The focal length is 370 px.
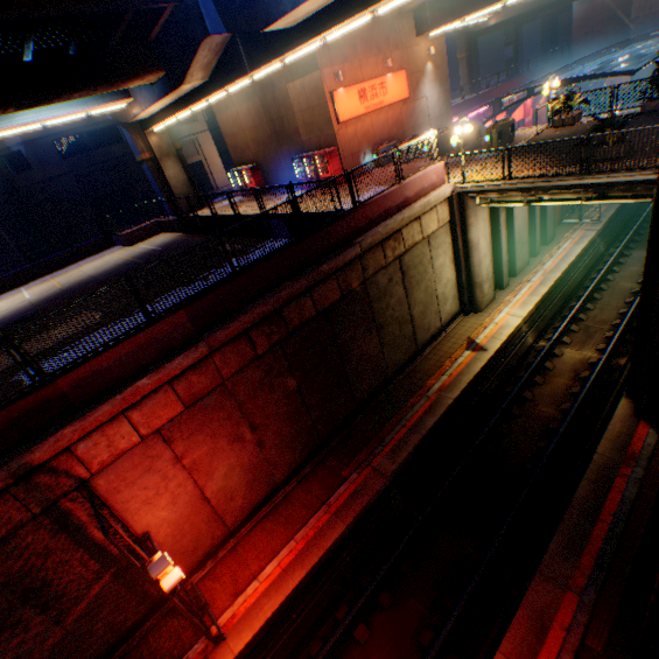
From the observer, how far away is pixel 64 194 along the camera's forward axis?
109 feet

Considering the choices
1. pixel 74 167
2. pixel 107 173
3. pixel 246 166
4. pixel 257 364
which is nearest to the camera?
pixel 257 364

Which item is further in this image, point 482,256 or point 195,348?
point 482,256

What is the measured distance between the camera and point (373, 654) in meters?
9.31

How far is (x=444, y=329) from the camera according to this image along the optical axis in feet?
57.7

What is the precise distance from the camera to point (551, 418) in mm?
13578

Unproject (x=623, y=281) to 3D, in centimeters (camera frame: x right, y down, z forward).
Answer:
(1508, -246, 1914)

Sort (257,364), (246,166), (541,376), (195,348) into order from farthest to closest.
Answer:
(246,166)
(541,376)
(257,364)
(195,348)

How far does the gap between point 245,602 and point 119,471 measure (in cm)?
490

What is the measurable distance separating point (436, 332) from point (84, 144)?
3607 cm

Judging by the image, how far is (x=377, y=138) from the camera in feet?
76.8

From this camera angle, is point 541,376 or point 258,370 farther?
point 541,376

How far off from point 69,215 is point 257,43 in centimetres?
2796

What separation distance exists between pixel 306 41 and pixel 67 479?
15.4 m

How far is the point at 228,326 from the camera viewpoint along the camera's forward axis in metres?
9.86

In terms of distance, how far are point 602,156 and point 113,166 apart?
39031 mm

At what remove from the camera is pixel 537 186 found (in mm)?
13178

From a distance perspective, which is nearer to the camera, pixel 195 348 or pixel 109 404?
pixel 109 404

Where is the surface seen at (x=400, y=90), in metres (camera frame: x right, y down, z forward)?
(4.53, -15.19, 23.63)

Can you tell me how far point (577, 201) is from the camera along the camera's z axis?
14.4 metres

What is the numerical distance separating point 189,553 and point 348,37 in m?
25.0

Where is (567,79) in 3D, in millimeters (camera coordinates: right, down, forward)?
(17957, -18824, 28067)

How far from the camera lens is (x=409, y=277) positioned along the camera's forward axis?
15.1 metres
